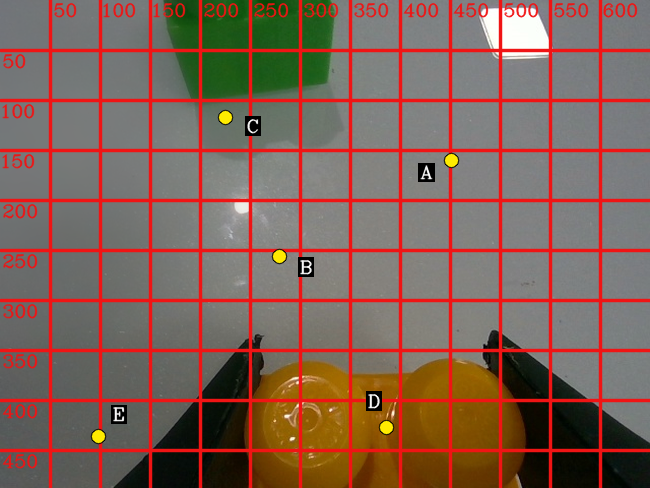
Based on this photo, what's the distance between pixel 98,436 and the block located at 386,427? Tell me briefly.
101 millimeters or so.
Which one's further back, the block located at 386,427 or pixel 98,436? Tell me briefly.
Pixel 98,436, I'd say.
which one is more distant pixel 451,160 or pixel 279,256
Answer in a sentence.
I think pixel 451,160.
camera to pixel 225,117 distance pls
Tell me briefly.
About 181 millimeters from the camera.
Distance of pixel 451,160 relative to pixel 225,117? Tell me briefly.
approx 103 millimeters
